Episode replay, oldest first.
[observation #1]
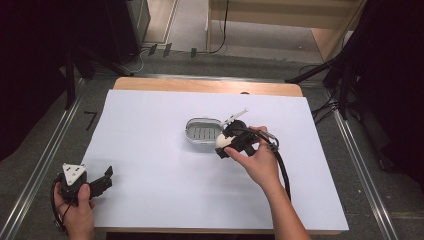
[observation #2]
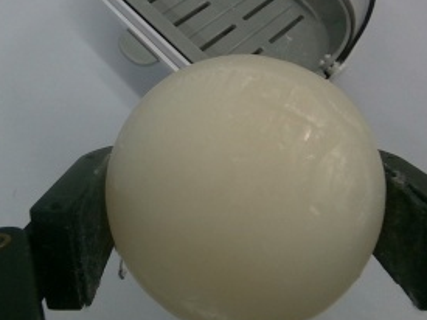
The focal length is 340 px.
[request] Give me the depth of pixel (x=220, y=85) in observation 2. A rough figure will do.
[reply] 7 cm or so.
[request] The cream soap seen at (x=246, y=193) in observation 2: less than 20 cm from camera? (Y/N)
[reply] Y
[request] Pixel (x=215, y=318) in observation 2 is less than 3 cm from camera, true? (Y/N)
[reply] N
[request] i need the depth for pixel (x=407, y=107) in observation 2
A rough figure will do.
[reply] Estimated at 18 cm.
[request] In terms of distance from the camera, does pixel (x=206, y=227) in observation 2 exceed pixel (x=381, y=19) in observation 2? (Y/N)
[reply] N
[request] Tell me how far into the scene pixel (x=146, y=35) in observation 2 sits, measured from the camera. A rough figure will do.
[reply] Close to 17 cm.
